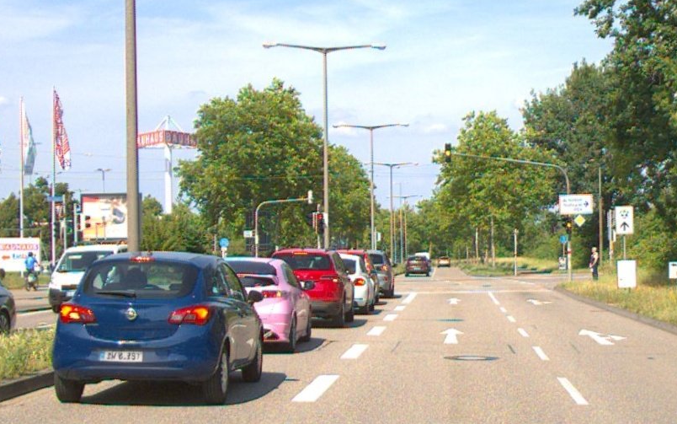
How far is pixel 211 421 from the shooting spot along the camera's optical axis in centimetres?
1246

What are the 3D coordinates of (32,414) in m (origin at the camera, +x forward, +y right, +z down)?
(13.10, -2.85, 1.82)

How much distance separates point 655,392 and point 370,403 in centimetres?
337

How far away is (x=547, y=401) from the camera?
1415cm

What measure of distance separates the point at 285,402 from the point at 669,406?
3957mm

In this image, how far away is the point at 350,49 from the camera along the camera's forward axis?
6011cm

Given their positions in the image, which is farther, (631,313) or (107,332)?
(631,313)

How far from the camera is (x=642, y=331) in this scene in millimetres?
27228

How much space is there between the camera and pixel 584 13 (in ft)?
147

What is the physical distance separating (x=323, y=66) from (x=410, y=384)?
1762 inches

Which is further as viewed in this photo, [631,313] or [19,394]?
[631,313]

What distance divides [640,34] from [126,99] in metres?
23.2

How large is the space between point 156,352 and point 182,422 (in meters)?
1.15

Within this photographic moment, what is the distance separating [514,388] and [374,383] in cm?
170

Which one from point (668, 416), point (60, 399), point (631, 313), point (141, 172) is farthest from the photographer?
point (631, 313)

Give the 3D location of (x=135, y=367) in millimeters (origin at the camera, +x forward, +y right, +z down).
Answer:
(13496, -1959, 1447)

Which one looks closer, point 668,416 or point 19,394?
point 668,416

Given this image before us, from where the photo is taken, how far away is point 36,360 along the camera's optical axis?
15.9 metres

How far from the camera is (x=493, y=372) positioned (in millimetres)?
17908

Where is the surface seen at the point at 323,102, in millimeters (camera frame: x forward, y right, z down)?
(59906, -614, -4539)

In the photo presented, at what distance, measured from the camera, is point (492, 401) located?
46.6 ft

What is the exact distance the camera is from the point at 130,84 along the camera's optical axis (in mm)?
24252

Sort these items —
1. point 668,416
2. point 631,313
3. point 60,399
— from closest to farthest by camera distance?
point 668,416
point 60,399
point 631,313
